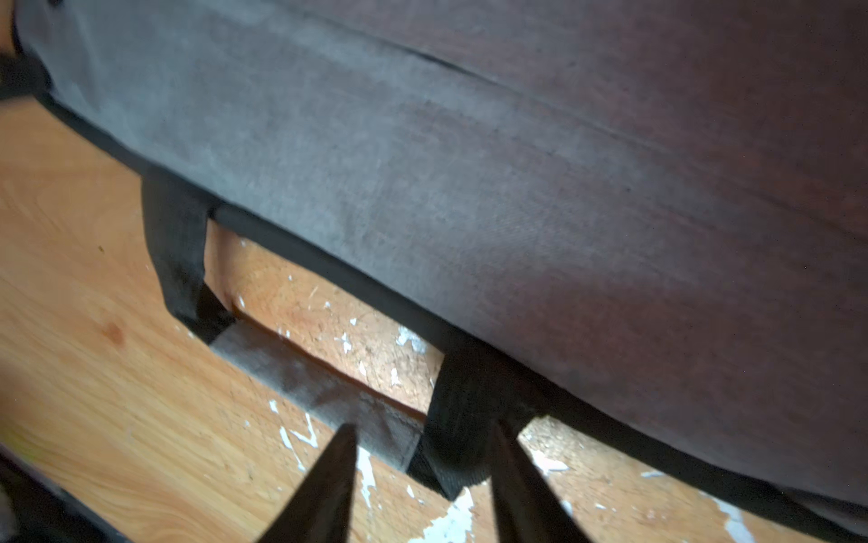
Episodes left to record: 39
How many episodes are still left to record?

There are 39 episodes left to record.

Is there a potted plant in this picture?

No, there is no potted plant in view.

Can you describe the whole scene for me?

A large grey fabric item with black edging fills the upper right, and a strap handle sticks out from its side over a light brown wooden surface. The wood is marked with pale, chipped-looking patches. Blurry dark gripper tips reach in from the bottom edge, and other dark shapes show at the left side.

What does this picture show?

It shows a grey fabric item with a black and grey strap handle lying on a worn wooden surface.

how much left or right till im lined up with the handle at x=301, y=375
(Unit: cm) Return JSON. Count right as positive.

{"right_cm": -5.9}

